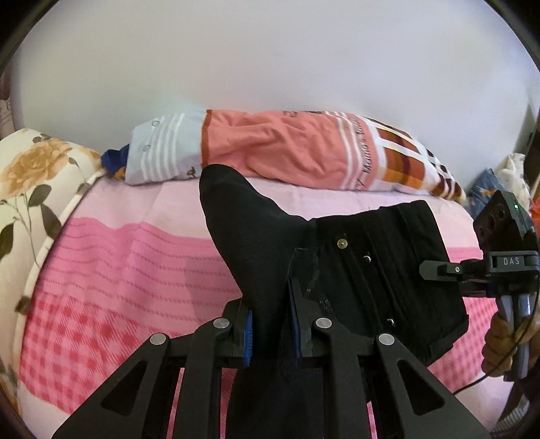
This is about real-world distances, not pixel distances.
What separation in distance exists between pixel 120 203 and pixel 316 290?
33.2cm

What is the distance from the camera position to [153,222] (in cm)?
26.5

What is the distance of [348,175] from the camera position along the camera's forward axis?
0.38 m

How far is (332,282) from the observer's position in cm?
15.0

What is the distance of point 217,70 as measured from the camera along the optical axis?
335 mm

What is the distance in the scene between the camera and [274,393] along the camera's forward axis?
0.291ft

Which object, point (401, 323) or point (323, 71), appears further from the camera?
point (323, 71)

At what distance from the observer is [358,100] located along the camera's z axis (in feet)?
1.35

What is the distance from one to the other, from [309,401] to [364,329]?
0.06 metres

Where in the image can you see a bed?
[135,256]

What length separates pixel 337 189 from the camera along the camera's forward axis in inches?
16.00

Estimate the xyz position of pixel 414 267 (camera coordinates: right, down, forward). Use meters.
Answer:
(0.128, 0.035, 0.150)

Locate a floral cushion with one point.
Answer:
(37, 175)

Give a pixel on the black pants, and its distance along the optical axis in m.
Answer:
[337,256], 0.165 m

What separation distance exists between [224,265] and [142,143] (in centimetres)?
27.5

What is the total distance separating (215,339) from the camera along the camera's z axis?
2.73 inches

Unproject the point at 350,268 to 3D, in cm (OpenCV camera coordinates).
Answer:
(6.5, 3.3, 15.8)

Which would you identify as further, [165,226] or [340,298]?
[165,226]

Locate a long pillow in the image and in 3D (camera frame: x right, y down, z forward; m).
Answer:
(287,152), at (0.029, -0.137, 0.356)

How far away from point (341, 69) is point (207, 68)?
0.30m

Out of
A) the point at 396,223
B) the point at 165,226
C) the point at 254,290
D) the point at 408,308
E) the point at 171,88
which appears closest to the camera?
the point at 254,290
